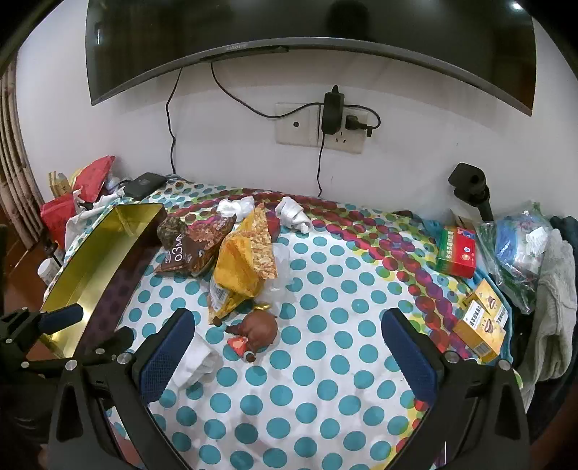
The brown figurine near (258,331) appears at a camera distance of 22.0 centimeters.
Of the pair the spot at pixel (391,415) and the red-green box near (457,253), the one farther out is the red-green box near (457,253).
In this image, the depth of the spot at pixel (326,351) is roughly 23.4 centimeters.
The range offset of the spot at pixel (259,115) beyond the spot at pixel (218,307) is 13.0 centimeters.
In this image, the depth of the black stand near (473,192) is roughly 27.0 centimeters.
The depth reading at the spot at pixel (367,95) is 30.0 centimeters.
